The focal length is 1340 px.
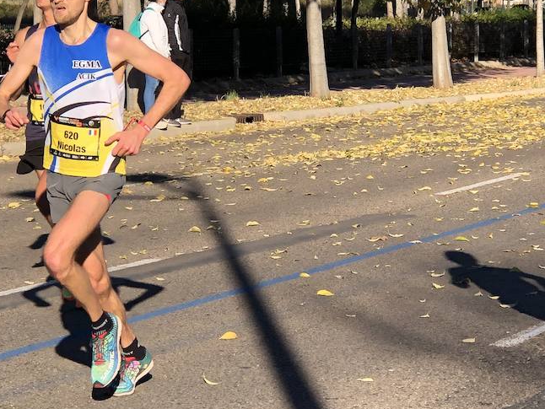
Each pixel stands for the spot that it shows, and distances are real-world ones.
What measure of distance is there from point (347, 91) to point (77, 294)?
82.7 ft

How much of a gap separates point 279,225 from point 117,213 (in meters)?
1.71

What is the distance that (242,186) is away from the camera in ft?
46.3

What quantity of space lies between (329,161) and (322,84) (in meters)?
11.6

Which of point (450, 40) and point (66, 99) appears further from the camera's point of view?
point (450, 40)

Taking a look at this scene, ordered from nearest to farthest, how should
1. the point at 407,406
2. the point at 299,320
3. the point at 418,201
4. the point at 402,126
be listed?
the point at 407,406 → the point at 299,320 → the point at 418,201 → the point at 402,126

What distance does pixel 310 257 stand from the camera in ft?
32.5

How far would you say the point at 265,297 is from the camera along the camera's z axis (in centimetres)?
851

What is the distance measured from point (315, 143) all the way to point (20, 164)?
10.5 m

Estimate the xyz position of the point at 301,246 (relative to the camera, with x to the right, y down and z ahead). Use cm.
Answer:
(23, 33, 1036)

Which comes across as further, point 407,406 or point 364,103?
point 364,103

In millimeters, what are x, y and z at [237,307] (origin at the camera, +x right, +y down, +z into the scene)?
(-215, 633, 8227)

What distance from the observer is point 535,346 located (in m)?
7.22

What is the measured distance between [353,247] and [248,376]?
3.77 metres

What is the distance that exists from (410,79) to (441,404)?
3217 cm

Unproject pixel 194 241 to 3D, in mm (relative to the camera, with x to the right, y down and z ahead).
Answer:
(-623, 296, 10679)

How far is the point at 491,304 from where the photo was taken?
27.0 feet

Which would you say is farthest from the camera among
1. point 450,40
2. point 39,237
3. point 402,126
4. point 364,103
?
point 450,40

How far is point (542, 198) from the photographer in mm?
12892

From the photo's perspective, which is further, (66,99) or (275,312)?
(275,312)

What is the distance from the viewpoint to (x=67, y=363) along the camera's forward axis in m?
6.95

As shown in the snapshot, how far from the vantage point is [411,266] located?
9.50m

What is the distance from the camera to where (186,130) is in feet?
68.1
